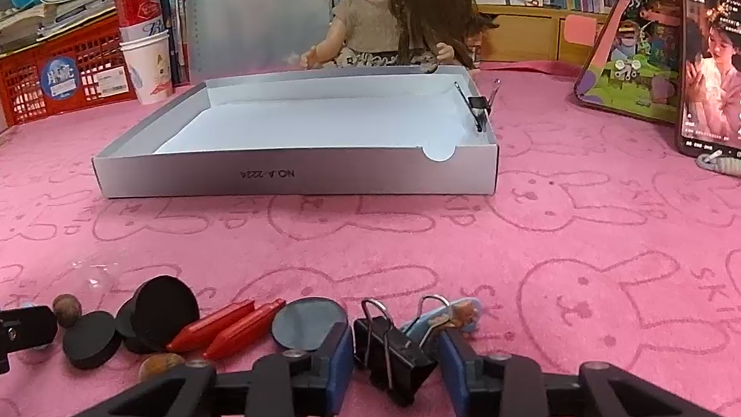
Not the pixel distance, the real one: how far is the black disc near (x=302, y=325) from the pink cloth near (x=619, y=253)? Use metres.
0.173 metres

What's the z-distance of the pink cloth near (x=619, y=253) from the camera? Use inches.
8.9 inches

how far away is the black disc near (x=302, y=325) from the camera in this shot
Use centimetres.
17.9 centimetres

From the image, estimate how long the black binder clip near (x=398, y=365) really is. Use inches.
1.3 inches

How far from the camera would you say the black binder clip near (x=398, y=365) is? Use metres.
0.148 metres

